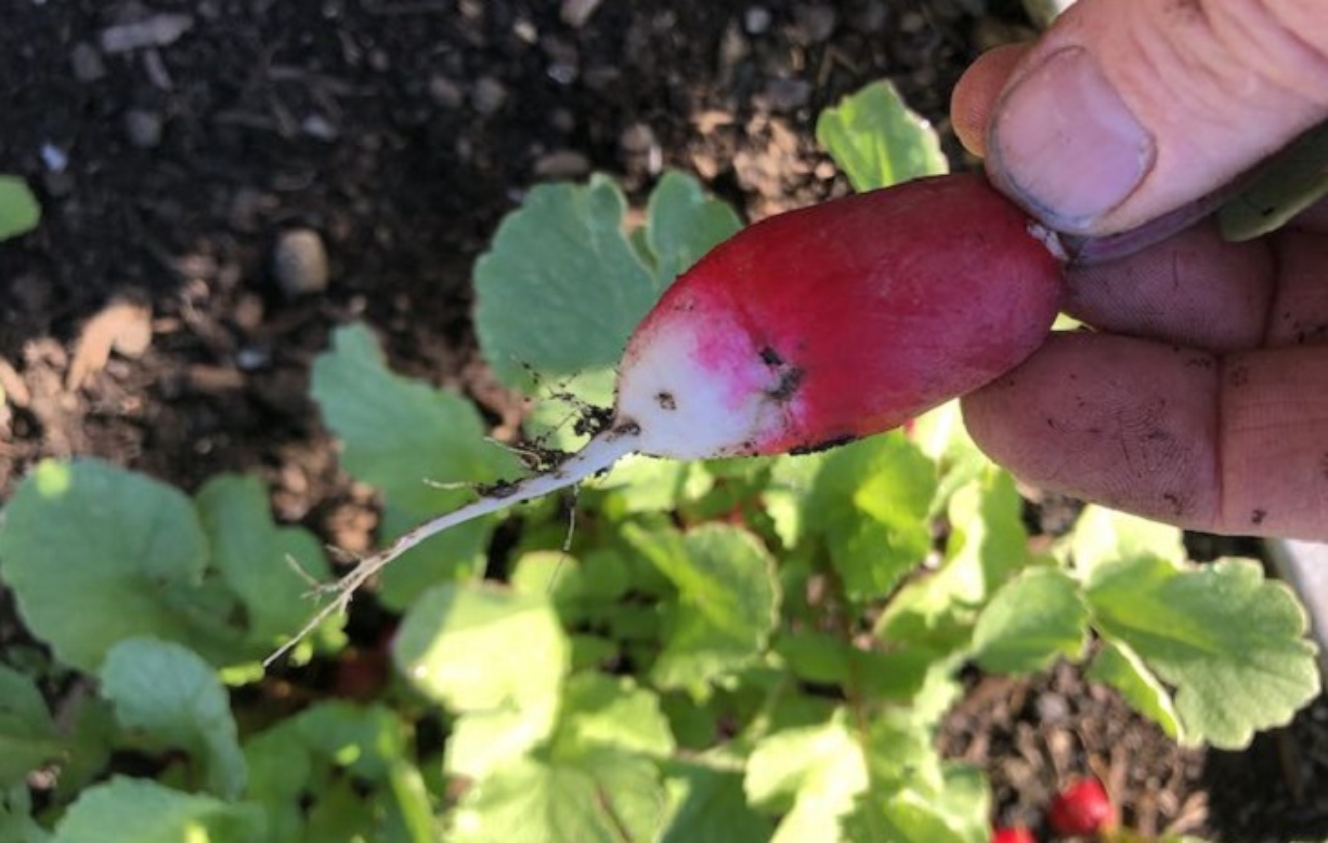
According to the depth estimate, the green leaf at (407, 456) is 35.1cm from the camera.
